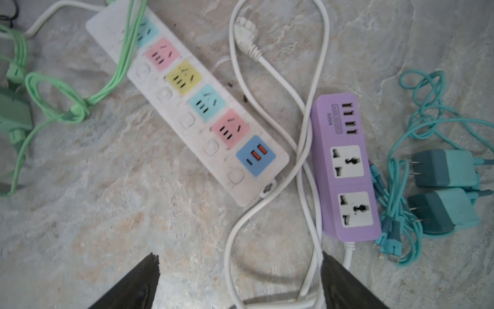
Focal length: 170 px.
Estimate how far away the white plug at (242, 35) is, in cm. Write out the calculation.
Real size ≈ 3.3 cm
Edges: (234, 36), (258, 34)
Size in the image = √((258 − 234)² + (36 − 34)²) = 24 px
Distance = focal length × real size / size in the image = 170 × 3.3 / 24 = 23.4 cm
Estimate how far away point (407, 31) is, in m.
0.261
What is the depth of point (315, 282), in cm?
20.6
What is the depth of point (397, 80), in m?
0.248
